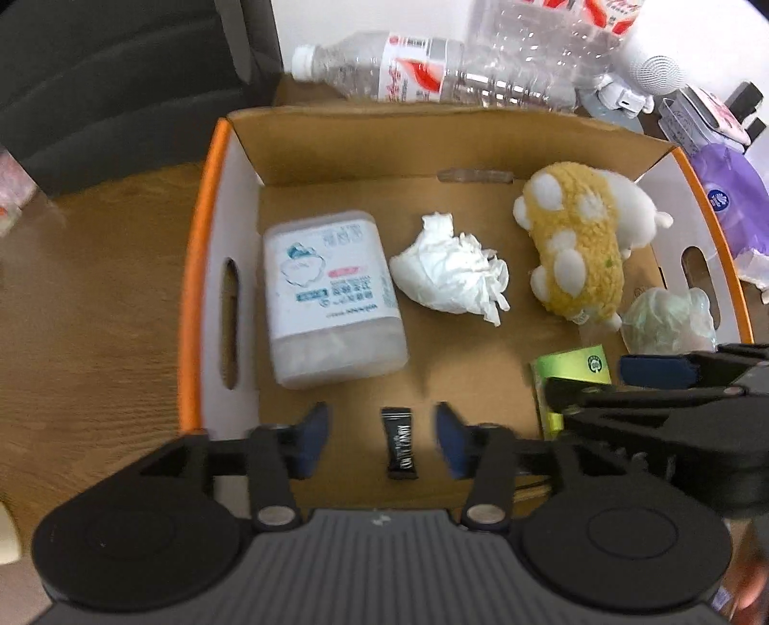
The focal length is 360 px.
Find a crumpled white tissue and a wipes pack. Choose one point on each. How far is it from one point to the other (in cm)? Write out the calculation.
Crumpled white tissue: at (452, 274), depth ~ 18.2 cm
Wipes pack: at (329, 298), depth ~ 16.7 cm
Gap across the image ~ 6.2 cm
Depth gap = 18.2 - 16.7 = 1.5 cm
Straight-line distance = sqrt(gap across the image**2 + depth gap**2) = sqrt(6.2**2 + 1.5**2) = 6.4 cm
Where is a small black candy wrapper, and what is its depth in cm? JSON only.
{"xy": [400, 450], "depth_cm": 18.5}
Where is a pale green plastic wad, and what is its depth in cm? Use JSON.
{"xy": [668, 318], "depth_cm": 17.1}
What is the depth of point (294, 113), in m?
0.172
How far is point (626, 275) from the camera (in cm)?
22.5
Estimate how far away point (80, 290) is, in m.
0.209
